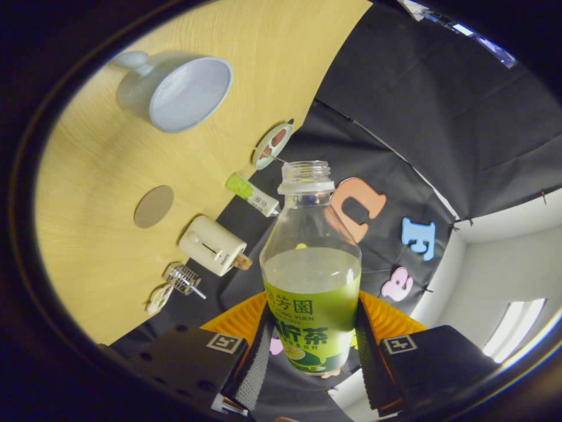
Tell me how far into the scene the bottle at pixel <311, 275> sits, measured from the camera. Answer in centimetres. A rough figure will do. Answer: Approximately 9 centimetres
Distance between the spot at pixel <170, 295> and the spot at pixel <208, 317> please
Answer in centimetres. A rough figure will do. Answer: Approximately 21 centimetres
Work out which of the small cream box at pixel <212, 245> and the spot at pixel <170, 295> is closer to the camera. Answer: The small cream box at pixel <212, 245>
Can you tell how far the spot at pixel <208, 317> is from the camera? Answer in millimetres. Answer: Approximately 698 millimetres
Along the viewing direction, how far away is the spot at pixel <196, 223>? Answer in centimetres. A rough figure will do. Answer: Approximately 48 centimetres
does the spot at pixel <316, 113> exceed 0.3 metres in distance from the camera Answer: Yes
